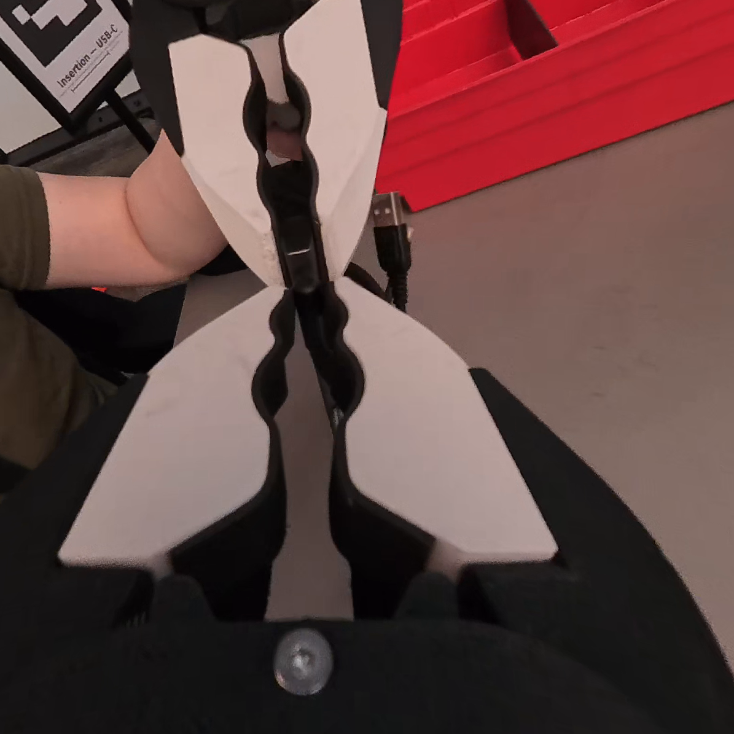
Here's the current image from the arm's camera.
### Range to the table at (647, 365) (m)? Just the number.
0.303

### For the red bin at (615, 46) and the spot at (208, 59), whose distance to the camera is larger?
red bin at (615, 46)

### What distance separates the spare plug at (392, 231) from the camera (m)? Just the number.
0.159

